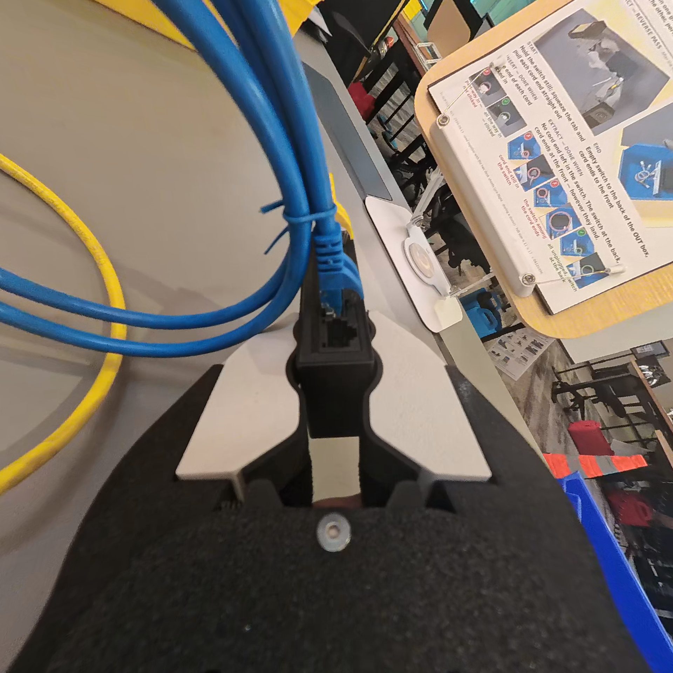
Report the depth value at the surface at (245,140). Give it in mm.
280 mm

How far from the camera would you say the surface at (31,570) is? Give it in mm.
100 mm

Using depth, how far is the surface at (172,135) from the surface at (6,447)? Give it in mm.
228 mm

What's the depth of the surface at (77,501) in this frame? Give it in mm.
113 mm

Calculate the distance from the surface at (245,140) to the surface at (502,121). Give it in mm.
270 mm

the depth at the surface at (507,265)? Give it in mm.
292 mm

